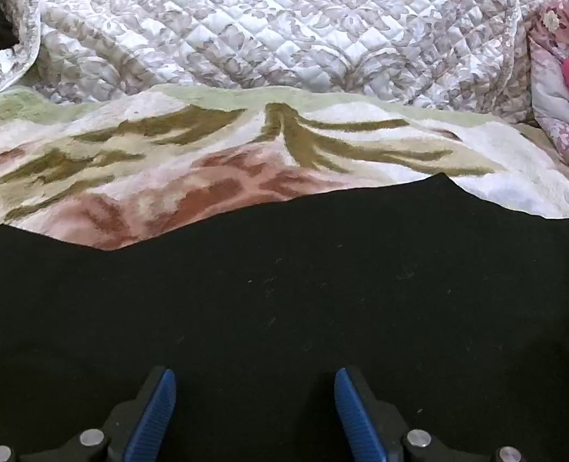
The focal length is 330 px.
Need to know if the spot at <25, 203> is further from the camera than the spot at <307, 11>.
No
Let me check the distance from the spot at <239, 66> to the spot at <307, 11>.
About 13.1 cm
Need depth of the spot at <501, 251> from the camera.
About 18.1 cm
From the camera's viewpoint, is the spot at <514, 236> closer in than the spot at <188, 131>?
Yes
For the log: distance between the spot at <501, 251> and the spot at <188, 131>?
About 29.2 cm
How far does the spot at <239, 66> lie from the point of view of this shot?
About 41.9 cm
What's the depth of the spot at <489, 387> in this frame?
About 11.4 cm
